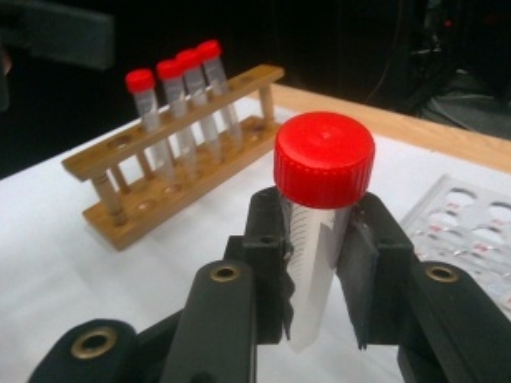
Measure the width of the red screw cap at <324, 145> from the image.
0.7 inches
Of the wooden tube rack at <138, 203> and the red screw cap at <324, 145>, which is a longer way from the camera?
the wooden tube rack
